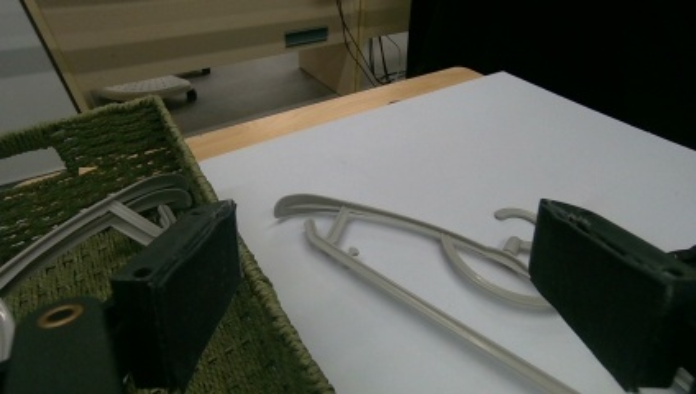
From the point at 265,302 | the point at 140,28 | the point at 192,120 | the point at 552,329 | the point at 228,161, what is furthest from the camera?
the point at 192,120

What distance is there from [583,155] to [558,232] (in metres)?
0.488

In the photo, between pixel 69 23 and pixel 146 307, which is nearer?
pixel 146 307

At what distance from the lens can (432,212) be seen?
0.382 meters

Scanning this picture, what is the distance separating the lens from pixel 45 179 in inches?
11.53

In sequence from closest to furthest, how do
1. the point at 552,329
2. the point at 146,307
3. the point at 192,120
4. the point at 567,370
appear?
the point at 146,307
the point at 567,370
the point at 552,329
the point at 192,120

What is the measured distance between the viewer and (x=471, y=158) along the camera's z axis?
1.530 feet

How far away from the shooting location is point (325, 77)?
1.991 metres

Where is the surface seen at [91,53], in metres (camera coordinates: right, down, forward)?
(-0.829, -0.463, 1.142)

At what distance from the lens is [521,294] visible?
0.994 ft

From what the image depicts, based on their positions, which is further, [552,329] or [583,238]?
[552,329]

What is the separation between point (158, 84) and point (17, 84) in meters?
0.658

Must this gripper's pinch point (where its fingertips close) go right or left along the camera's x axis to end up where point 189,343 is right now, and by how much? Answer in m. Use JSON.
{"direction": "left", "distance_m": 0.042}

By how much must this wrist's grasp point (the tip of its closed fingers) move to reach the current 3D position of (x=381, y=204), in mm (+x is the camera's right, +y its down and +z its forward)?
(27, 2, 277)

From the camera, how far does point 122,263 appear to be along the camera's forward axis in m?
0.306

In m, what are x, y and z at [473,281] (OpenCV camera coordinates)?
(0.112, 0.076, 0.314)

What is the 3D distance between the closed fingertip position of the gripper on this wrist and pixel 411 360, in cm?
19.0

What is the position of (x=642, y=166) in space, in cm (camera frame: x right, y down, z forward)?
(39.2, -3.9, 46.7)

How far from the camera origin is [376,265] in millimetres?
325

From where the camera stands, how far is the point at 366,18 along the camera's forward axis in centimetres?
160.4

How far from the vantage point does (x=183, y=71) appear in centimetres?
132.5

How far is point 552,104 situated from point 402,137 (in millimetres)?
300

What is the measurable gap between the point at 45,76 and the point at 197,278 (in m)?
1.384

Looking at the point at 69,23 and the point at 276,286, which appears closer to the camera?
the point at 276,286

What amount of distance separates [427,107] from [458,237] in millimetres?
288

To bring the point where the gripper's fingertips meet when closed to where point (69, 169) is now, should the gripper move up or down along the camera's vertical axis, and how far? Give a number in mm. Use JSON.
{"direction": "up", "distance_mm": 29}

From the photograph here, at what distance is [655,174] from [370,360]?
1.489ft
